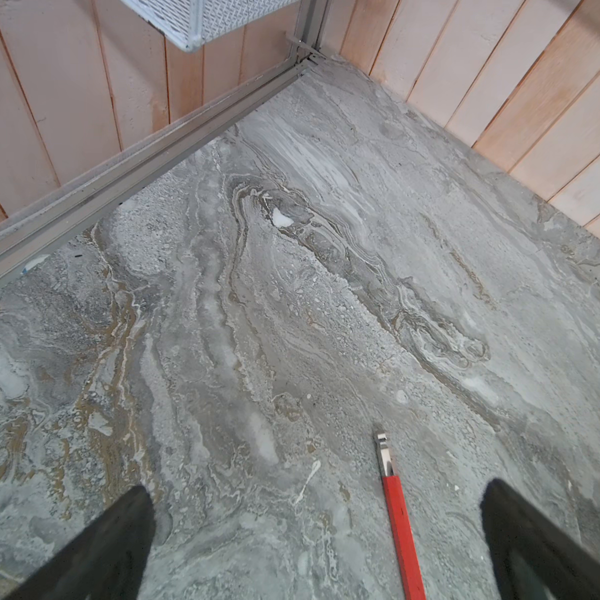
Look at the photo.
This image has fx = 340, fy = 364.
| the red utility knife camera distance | 21.1 centimetres. |
